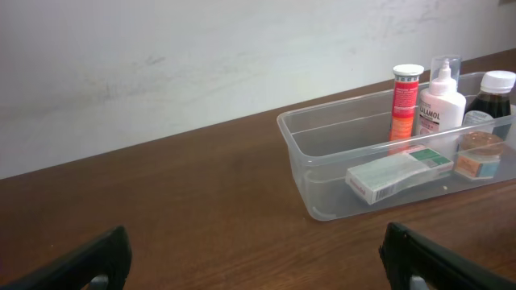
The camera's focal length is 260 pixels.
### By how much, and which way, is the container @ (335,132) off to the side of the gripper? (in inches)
4.6 in right

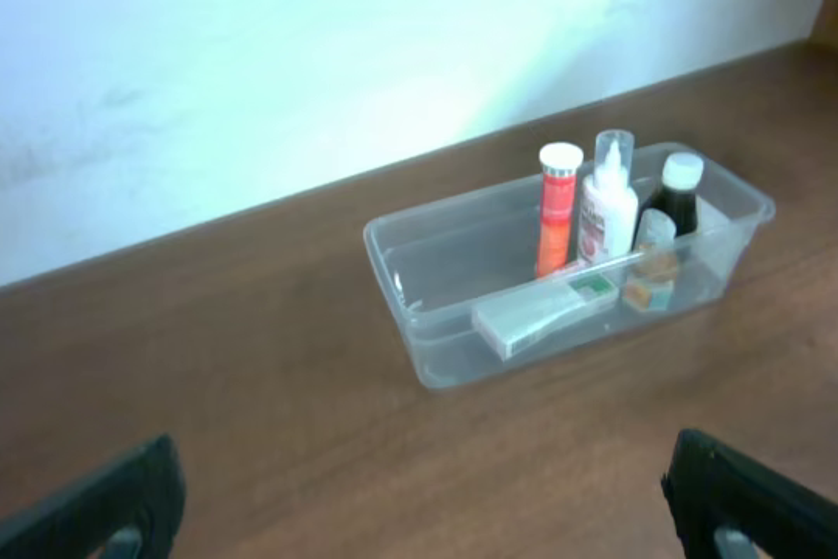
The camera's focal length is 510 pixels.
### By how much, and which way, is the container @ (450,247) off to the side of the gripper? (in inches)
0.8 in right

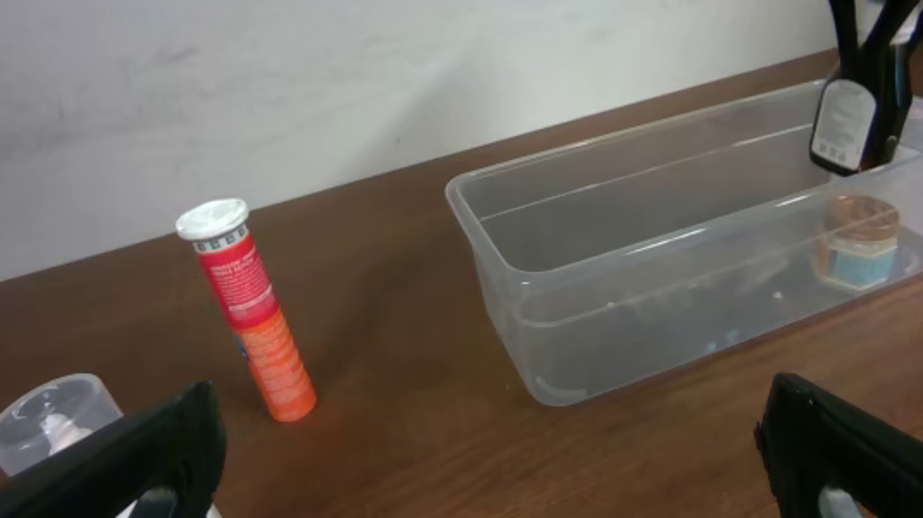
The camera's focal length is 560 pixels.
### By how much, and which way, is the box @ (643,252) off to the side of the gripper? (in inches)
2.8 in right

